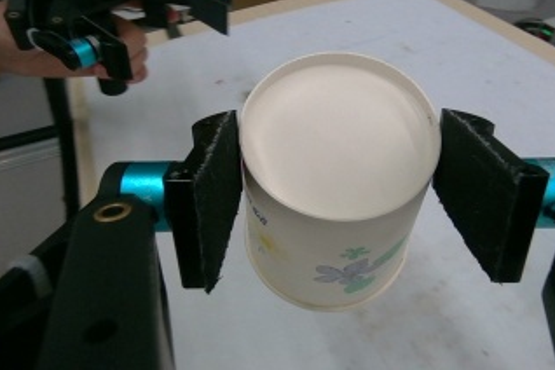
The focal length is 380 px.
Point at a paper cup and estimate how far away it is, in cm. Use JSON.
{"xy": [341, 130], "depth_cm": 10.2}
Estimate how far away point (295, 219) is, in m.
0.092
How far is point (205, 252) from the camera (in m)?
0.079
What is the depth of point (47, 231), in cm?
100.3
